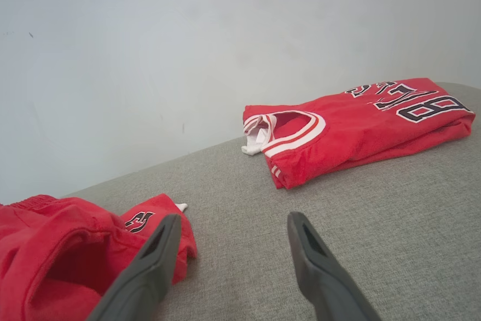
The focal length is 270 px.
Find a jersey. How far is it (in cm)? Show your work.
Position in the image: (358, 123)
Edges: (243, 151), (472, 111)
Apparent size = sqrt((472 - 243)^2 + (151 - 111)^2) = 232 px
Physical size: about 22.6 cm
Depth = focal length * physical size / apparent size = 270 * 22.6 / 232 = 26.3 cm
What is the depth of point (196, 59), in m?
0.475
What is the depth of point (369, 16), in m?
0.459
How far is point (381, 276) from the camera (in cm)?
15.8
